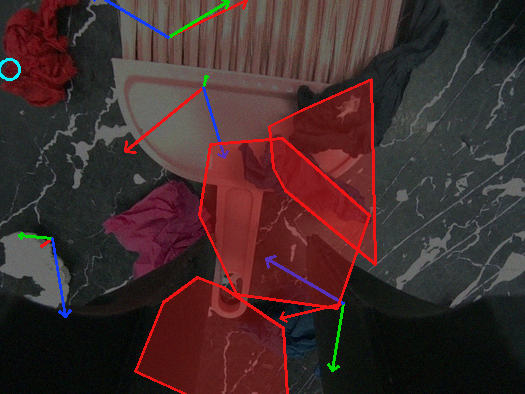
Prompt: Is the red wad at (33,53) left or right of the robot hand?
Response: The lateral correction needed for the red wad at (33,53) is to the left.

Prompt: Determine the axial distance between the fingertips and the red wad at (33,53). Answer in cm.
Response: The fingertips would draw even with the red wad at (33,53) after a forward move of 4.9 centimetres.

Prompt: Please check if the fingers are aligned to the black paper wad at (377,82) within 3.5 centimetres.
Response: No

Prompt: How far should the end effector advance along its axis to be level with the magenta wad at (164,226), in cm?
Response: The approach depth from the fingertips to the magenta wad at (164,226) is about 1.6 centimetres.

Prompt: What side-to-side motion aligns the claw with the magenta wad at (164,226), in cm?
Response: The lateral shift required before the jaws line up with the magenta wad at (164,226) is 4.9 centimetres left.

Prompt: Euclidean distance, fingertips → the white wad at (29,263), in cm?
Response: The gap between the jaw tips and the white wad at (29,263) is about 12.8 centimetres.

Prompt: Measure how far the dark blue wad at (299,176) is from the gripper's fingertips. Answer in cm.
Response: The dark blue wad at (299,176) is located 3.9 centimetres from the end effector's fingertips.

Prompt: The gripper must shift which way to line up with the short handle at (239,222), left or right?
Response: The lateral correction needed for the short handle at (239,222) is to the left.

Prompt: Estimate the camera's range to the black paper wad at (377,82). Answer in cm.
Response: From the lens, the black paper wad at (377,82) is about 12.7 centimetres away.

